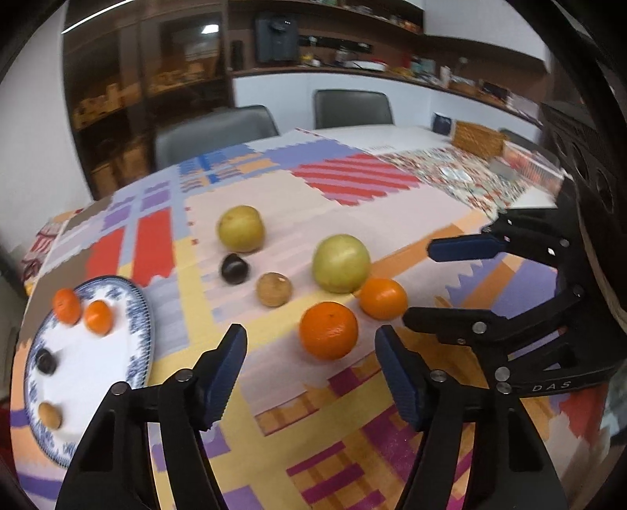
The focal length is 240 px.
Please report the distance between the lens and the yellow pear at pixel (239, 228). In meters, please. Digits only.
0.216
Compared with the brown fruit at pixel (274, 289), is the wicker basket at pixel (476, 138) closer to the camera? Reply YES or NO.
NO
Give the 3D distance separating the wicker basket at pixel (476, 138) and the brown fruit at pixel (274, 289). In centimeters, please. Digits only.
79.0
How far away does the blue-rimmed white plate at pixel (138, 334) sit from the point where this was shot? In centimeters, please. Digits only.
15.9
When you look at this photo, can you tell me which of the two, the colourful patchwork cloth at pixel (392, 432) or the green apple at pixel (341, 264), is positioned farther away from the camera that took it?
green apple
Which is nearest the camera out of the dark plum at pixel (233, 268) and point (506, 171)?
dark plum at pixel (233, 268)
